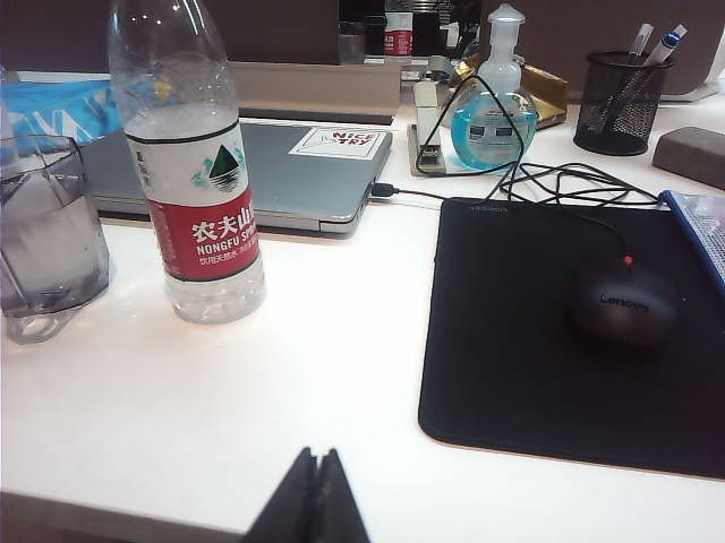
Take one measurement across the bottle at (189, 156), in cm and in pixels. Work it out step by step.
Actual size ≈ 5.8 cm
Edge pixels: (136, 168), (241, 145)
Apparent size = √((241 - 136)² + (168 - 145)²) = 107 px
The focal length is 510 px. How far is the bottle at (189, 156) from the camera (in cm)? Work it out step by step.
Distance = focal length × actual size / apparent size = 510 × 5.8 / 107 = 27.6 cm
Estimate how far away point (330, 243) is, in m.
0.427
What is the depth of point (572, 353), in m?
0.309
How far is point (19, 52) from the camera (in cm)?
87.8
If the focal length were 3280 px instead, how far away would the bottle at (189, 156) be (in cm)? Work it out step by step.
Distance = focal length × actual size / apparent size = 3280 × 5.8 / 107 = 177.8 cm
